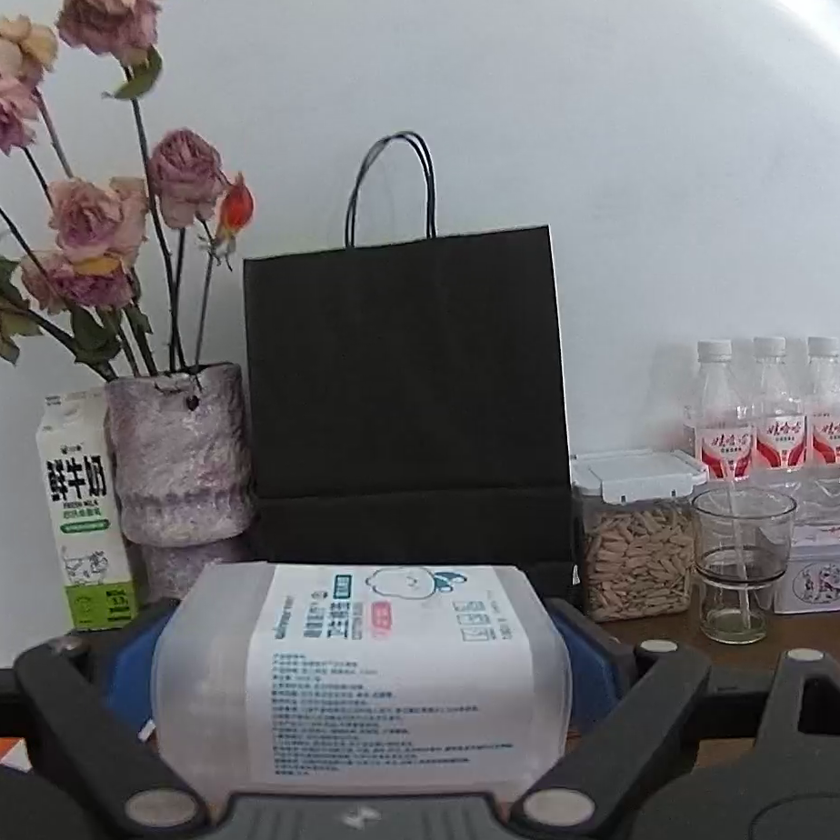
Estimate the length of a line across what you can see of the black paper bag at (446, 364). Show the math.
True size ≈ 24.3 cm
Opposite edges: (249, 375), (560, 358)
Size in the image = √((560 - 249)² + (375 - 358)²) = 311 px
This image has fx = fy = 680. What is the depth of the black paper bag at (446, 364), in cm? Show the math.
Depth = focal length × true size / size in the image = 680 × 24.3 / 311 = 53.1 cm
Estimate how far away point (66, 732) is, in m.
0.067
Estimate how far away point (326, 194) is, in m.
0.601
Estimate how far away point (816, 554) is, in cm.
46.0
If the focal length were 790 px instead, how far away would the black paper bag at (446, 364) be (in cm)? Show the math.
Depth = focal length × true size / size in the image = 790 × 24.3 / 311 = 61.7 cm
